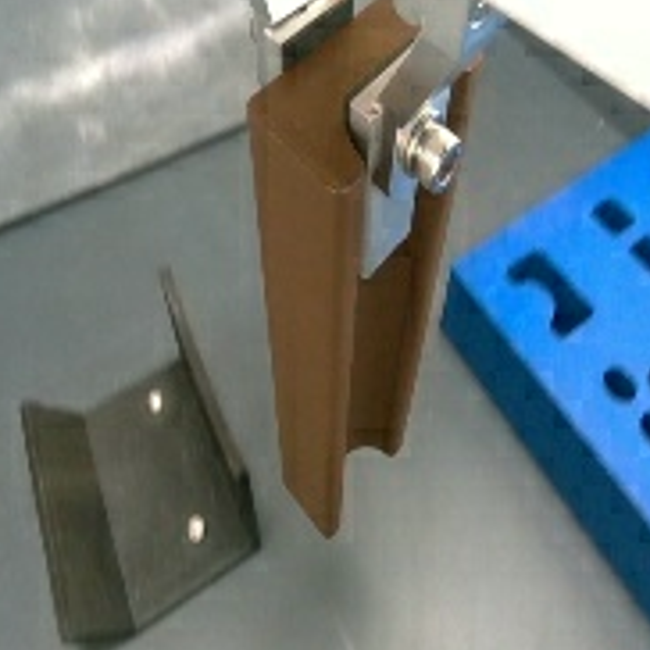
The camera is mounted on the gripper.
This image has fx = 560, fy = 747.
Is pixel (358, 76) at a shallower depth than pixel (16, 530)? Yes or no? Yes.
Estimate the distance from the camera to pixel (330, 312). Relative to the camera, pixel (330, 312) sits at a depth of 14.1 cm.
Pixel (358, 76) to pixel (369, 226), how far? A straight line from pixel (358, 76) to pixel (369, 226) would be 2.6 cm long.
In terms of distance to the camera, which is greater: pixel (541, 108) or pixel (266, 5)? Of the pair pixel (541, 108) and pixel (266, 5), the one farther out is pixel (541, 108).
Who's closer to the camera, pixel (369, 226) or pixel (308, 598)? Comparing pixel (369, 226) and pixel (308, 598), the smaller distance from the camera belongs to pixel (369, 226).
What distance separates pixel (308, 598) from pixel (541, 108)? The straight-line distance between pixel (308, 598) and pixel (541, 108) is 40.4 cm.
